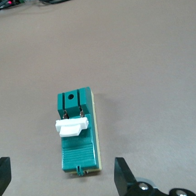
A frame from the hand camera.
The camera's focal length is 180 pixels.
Prompt: Estimate the actual length of the load switch at pixel (78, 130).
A) 7.2 inches
B) 4.3 inches
Response: B

